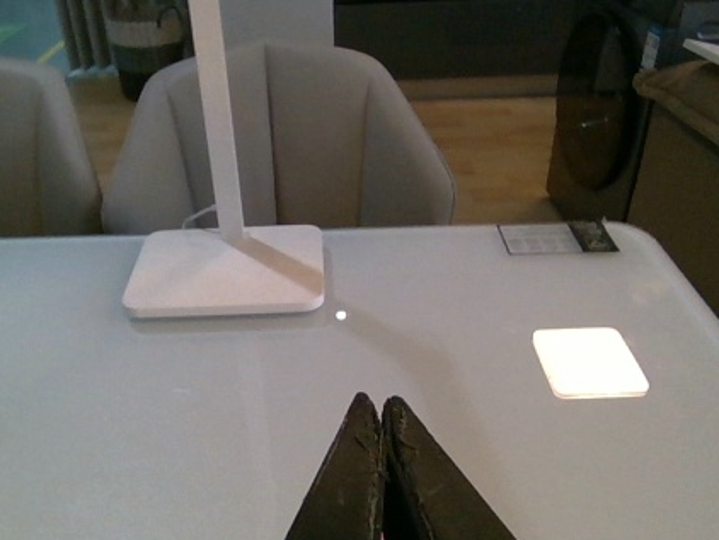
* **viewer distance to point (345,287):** 79.9 cm
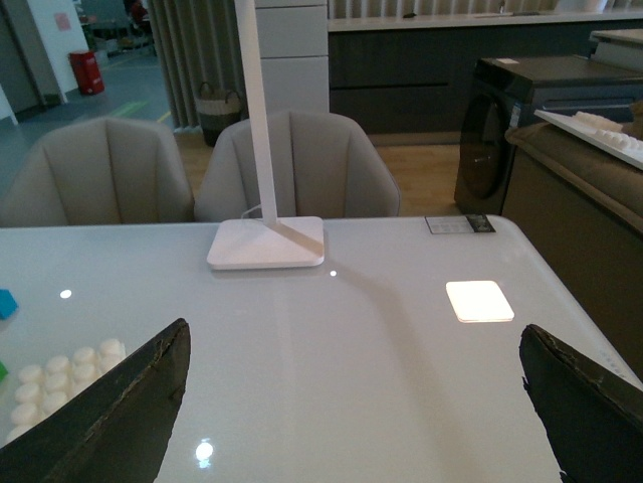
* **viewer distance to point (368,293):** 69.7 cm
